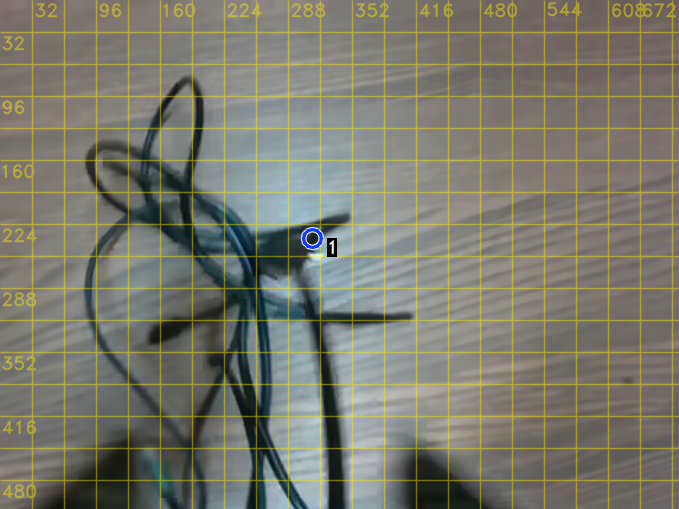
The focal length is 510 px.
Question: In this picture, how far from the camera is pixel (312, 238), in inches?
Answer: About 14.1 inches

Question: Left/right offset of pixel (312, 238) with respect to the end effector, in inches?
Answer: 0.9 inches to the right

